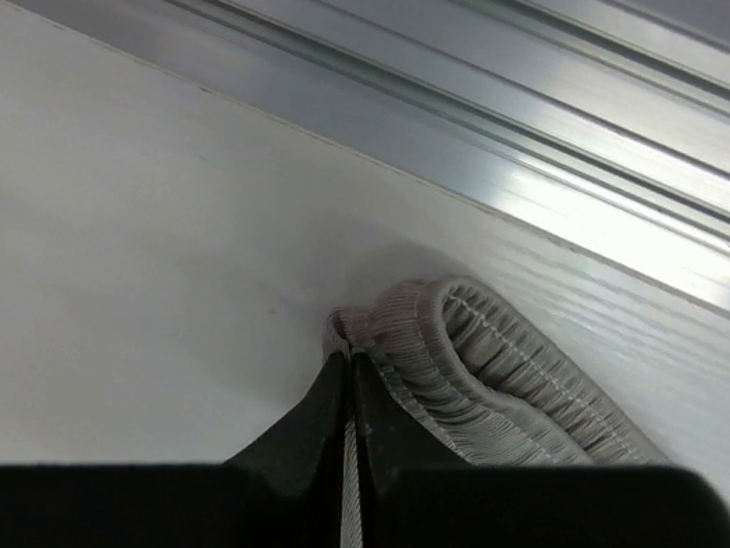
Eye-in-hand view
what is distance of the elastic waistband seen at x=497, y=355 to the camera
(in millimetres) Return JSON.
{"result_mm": 133}
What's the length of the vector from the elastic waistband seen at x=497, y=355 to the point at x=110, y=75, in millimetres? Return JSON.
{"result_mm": 126}
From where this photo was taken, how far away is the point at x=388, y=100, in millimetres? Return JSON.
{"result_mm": 148}
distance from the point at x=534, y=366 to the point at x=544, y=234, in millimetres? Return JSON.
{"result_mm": 34}
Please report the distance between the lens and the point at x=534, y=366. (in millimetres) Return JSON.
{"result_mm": 134}
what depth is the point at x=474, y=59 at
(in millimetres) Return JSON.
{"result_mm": 143}
